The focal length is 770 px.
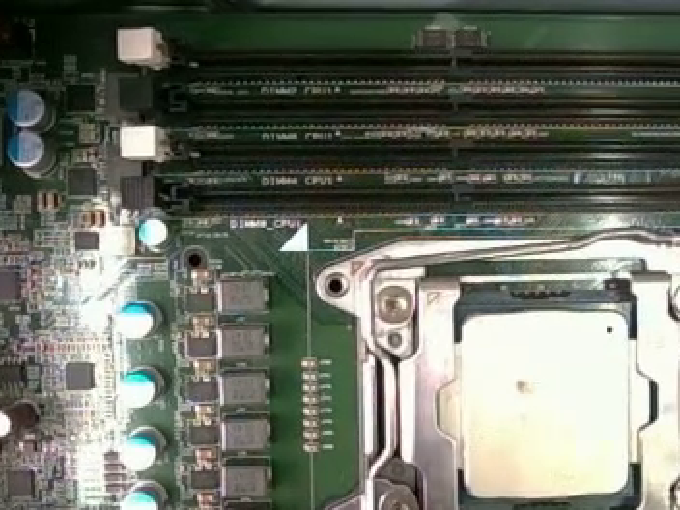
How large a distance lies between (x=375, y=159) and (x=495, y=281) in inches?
1.57

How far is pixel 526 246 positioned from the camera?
18.0 centimetres

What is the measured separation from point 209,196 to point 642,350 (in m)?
0.106

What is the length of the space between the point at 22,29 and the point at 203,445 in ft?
0.343

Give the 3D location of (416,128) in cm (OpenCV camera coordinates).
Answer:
(1.8, -2.9, 18.2)

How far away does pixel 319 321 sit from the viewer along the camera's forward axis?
7.05 inches

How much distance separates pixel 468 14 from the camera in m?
0.185

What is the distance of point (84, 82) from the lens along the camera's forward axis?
0.180 m

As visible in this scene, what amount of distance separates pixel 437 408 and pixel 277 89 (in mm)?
82

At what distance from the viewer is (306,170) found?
0.591ft

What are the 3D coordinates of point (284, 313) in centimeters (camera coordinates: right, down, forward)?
(-1.3, 1.4, 17.9)

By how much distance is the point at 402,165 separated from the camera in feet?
0.594

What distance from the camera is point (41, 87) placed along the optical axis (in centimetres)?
17.9

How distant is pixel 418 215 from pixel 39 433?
102mm

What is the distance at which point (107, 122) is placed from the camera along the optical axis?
179mm

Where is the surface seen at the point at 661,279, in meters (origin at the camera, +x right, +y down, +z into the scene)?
(0.075, 0.006, 0.178)

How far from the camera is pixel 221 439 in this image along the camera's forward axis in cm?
17.0

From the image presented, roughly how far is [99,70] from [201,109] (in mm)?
26
